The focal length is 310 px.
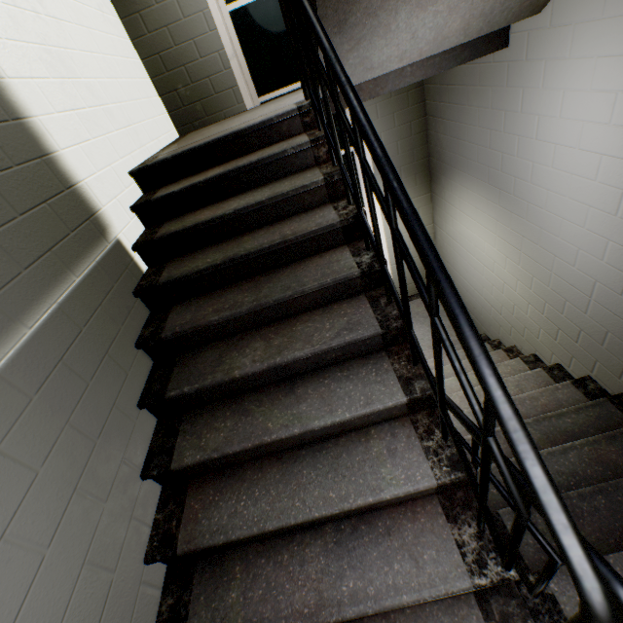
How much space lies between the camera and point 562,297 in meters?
2.64

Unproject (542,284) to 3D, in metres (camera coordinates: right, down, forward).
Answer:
(2.10, -0.24, 2.83)

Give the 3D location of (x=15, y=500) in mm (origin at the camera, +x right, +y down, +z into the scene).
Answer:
(-955, 610, 1004)

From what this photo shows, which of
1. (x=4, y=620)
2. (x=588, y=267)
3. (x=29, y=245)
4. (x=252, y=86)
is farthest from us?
(x=252, y=86)

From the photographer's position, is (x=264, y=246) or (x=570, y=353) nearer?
(x=264, y=246)

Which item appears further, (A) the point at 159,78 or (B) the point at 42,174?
(A) the point at 159,78

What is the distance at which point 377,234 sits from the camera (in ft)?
4.64

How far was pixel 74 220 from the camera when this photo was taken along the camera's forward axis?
1.65 metres

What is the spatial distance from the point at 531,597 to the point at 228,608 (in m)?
1.28

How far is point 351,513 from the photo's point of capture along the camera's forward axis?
4.67 feet

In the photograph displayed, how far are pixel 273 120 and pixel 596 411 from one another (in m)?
3.14

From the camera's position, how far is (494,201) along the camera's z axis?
3145 mm

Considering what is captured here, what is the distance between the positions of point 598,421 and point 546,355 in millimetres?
1036

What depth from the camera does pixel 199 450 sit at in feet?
5.05

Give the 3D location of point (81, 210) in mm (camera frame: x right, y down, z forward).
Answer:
(-1274, -557, 1724)

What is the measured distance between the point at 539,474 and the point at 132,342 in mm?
1894

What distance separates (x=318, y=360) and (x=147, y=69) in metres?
3.82

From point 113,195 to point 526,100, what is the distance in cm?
305

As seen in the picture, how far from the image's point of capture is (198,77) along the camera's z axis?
3473mm

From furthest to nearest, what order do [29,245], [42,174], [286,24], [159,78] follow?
1. [159,78]
2. [286,24]
3. [42,174]
4. [29,245]

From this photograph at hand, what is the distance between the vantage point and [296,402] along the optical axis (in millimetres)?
1579

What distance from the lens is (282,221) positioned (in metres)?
2.07

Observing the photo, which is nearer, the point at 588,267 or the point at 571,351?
the point at 588,267
